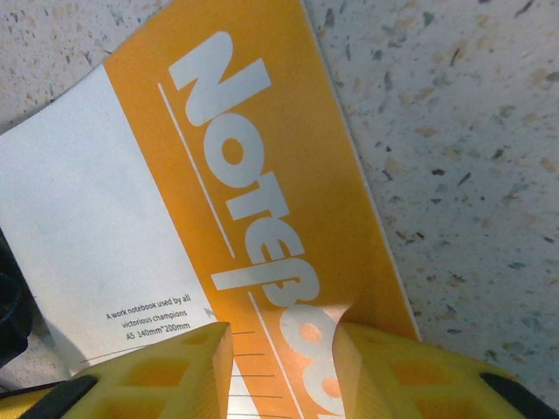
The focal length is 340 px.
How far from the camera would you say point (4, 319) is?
0.165 m

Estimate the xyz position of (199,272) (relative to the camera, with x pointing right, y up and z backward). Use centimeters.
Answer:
(-2.6, -1.9, -10.8)

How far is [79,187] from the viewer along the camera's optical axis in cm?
12.2

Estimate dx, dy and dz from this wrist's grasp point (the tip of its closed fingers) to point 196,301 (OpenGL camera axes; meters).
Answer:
(-0.029, 0.005, -0.020)

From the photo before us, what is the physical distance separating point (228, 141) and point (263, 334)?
2.29 inches

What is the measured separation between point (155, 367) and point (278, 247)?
40mm

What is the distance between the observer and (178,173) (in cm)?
9.9

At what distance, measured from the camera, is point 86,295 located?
0.144m

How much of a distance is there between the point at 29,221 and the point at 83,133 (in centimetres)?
6.3

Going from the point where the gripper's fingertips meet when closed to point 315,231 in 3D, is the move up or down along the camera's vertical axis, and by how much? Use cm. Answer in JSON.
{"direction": "up", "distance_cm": 3.0}

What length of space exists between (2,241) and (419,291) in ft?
0.626

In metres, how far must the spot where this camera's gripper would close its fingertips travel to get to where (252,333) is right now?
0.016

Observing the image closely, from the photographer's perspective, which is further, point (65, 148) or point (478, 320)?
point (65, 148)

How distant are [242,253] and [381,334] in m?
0.042

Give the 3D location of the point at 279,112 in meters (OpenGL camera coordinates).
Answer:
(0.000, 0.023, -0.079)

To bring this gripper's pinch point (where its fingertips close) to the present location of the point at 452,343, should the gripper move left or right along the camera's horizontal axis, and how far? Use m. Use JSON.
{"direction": "right", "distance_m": 0.038}

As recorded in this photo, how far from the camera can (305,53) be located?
72 millimetres

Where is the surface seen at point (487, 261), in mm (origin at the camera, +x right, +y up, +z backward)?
(42, -10, -69)

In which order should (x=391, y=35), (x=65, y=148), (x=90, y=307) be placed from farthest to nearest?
1. (x=90, y=307)
2. (x=65, y=148)
3. (x=391, y=35)

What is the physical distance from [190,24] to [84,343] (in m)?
0.150

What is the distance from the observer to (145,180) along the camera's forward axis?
106 millimetres

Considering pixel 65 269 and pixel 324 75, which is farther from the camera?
pixel 65 269

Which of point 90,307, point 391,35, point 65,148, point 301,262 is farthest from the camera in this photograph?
point 90,307

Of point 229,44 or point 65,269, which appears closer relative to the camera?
point 229,44

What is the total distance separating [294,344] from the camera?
0.326ft

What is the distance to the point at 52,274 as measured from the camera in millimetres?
152

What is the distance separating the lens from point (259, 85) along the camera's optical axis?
0.259 feet
